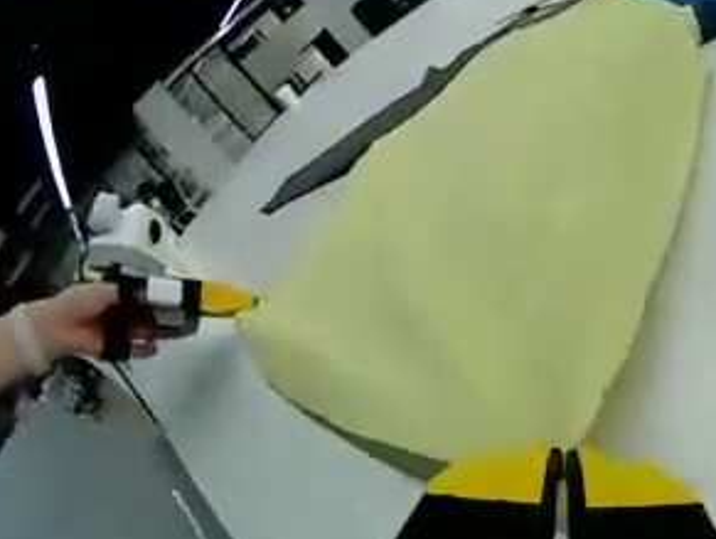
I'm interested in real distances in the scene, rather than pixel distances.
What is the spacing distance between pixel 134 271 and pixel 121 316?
0.142ft

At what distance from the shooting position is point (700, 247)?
0.482 feet

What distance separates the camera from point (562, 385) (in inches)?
5.59

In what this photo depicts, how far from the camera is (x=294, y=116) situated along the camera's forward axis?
1407 mm

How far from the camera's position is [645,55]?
0.22 metres

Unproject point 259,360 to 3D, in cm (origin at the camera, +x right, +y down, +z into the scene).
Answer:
(-7.4, 6.5, 37.0)

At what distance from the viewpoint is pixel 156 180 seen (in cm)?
549.8

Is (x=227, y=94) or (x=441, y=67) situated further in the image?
(x=227, y=94)

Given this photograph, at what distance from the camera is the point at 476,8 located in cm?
71.1

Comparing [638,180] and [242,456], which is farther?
[242,456]

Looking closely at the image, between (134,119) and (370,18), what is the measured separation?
370.9 centimetres

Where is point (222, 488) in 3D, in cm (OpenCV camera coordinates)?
(-9.9, 14.1, 31.6)

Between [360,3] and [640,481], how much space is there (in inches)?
122.17

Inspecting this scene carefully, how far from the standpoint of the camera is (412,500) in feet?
0.61

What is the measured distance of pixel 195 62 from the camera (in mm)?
5411

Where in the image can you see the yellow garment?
[505, 212]

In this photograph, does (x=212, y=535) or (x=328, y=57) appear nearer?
(x=212, y=535)

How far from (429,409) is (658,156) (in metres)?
0.13
